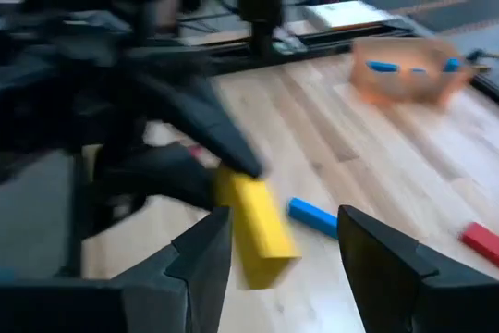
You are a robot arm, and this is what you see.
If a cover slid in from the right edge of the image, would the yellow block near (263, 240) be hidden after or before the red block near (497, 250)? After
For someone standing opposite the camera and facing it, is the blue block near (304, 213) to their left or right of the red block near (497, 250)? Right
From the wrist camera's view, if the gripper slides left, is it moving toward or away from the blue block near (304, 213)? Away from
